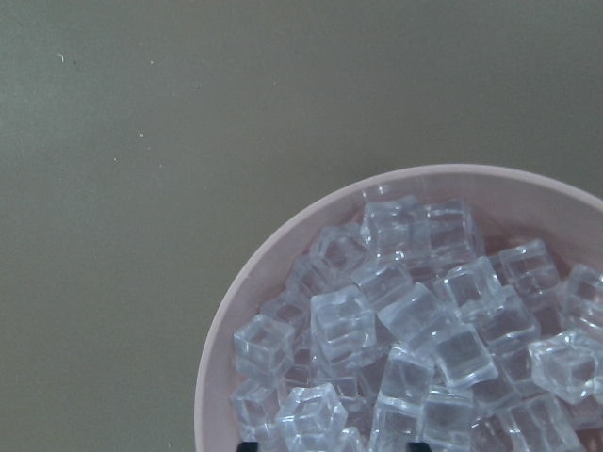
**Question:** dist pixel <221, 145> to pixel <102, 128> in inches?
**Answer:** 3.4

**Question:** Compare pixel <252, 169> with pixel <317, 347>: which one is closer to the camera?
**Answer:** pixel <317, 347>

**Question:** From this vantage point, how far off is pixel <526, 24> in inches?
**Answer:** 9.9

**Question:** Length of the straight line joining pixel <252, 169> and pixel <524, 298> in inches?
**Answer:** 6.6

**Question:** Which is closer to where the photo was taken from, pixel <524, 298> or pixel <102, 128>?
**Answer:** pixel <524, 298>

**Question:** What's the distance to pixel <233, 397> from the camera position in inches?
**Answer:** 7.5

